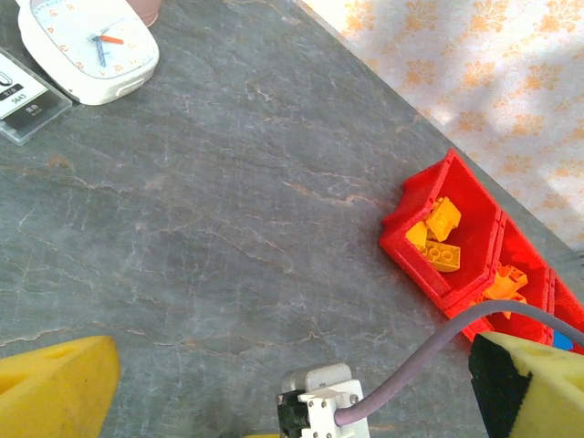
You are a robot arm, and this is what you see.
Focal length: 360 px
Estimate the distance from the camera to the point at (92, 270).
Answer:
10.8 in
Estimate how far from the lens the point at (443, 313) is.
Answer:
19.0 in
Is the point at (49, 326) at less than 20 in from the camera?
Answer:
yes
